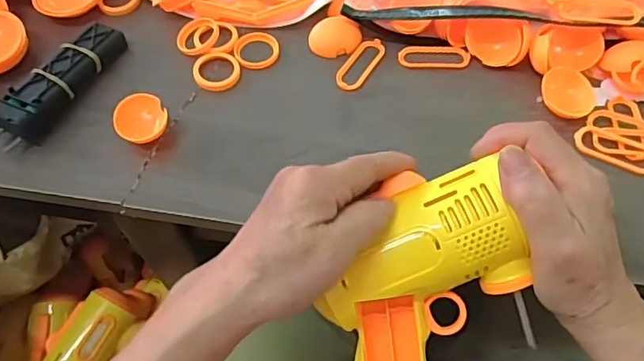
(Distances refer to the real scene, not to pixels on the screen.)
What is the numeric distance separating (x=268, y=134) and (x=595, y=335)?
23.7 centimetres

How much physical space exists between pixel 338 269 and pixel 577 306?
0.398ft

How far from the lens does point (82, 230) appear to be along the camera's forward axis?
611 mm

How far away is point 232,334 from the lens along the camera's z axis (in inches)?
9.74

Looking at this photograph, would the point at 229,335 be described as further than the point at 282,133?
No

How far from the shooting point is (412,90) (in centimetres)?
39.6

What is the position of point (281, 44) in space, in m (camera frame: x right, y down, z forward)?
(-0.032, -0.109, 0.417)

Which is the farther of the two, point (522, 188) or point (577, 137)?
point (577, 137)

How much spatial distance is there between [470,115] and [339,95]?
9.7cm

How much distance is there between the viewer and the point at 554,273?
0.846 ft

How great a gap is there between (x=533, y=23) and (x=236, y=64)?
22.5 centimetres

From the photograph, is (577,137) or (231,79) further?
(231,79)

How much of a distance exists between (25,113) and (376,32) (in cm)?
26.2

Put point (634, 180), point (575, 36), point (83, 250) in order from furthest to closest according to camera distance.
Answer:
point (83, 250), point (575, 36), point (634, 180)

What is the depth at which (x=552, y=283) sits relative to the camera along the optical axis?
261mm

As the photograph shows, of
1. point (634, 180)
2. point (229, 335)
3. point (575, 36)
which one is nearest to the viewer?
point (229, 335)

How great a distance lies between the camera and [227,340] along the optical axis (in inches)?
9.75

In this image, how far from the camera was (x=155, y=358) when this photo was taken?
240 mm

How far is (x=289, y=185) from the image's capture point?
25.8cm

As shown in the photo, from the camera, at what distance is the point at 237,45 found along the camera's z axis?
16.27 inches

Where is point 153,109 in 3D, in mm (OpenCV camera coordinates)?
(-119, -50, 370)

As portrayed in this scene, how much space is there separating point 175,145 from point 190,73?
2.53 inches

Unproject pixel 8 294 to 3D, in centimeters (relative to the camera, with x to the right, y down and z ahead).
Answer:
(-33.4, 12.1, 57.0)
